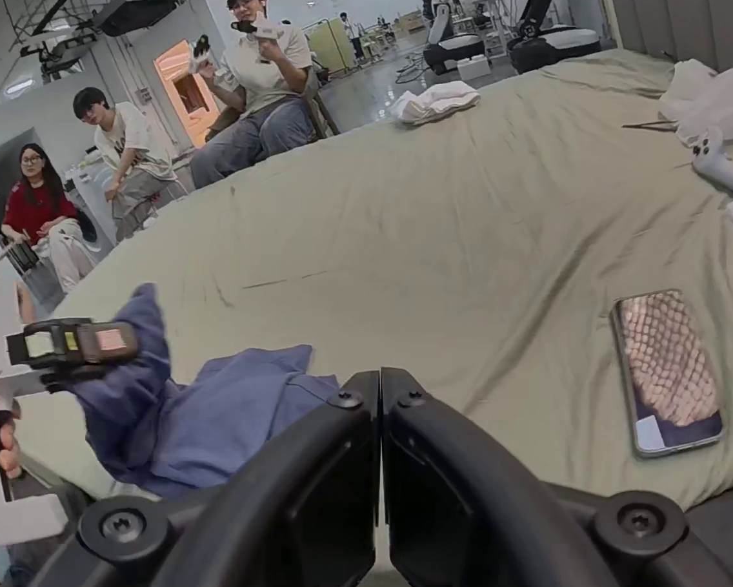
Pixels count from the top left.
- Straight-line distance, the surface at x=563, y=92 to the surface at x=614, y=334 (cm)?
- 71.0 centimetres
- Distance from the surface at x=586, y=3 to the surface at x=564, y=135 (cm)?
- 356.0 centimetres
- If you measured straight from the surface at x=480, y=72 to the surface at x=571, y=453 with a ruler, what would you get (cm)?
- 355.7 centimetres
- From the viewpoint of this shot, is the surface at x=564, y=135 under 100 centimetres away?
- yep
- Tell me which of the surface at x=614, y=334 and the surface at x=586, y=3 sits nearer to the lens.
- the surface at x=614, y=334
